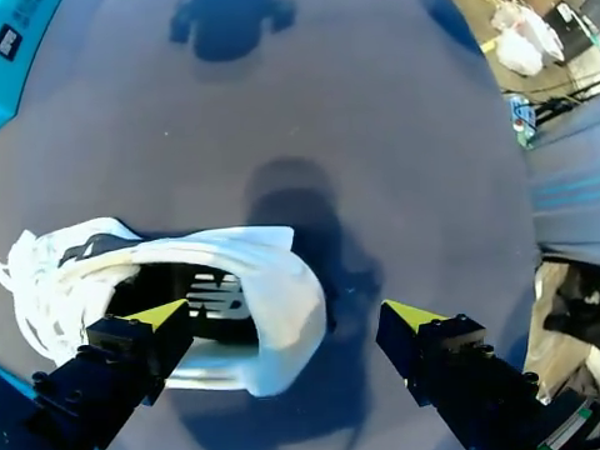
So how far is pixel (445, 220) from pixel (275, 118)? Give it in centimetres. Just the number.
17
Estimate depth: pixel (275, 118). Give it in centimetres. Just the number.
20
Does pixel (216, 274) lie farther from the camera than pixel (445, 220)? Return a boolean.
false
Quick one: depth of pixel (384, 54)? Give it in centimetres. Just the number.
21
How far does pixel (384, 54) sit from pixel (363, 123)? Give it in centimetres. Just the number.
8
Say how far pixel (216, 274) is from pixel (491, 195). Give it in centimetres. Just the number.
25
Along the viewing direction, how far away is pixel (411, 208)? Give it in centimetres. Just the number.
20
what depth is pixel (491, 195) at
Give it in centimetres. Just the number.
21
